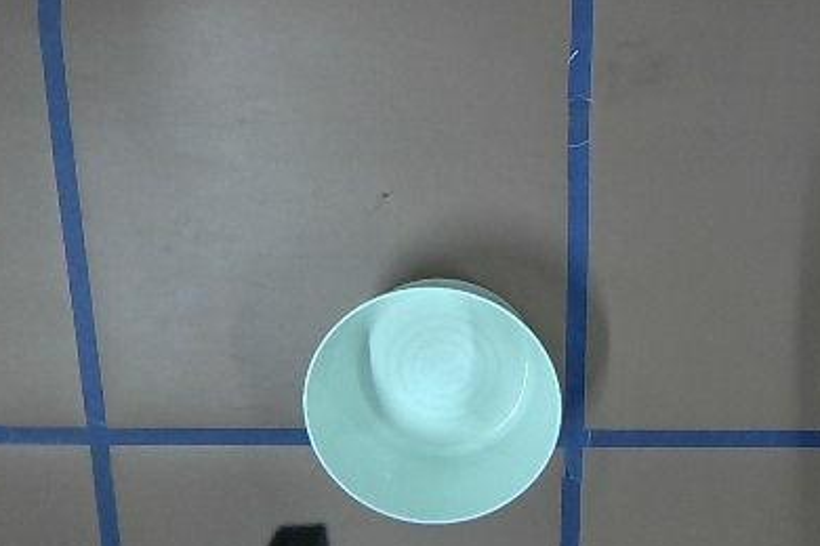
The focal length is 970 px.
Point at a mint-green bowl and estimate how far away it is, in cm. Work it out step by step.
Location: (429, 393)
Endpoints: (377, 296), (485, 512)
Size in pixels = sqrt((485 - 377)^2 + (512 - 296)^2) = 241 px
Actual size: about 11.6 cm
Distance = focal length * actual size / size in pixels = 970 * 11.6 / 241 = 46.7 cm
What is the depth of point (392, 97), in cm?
45.7
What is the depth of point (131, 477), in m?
0.51
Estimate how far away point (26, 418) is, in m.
0.50
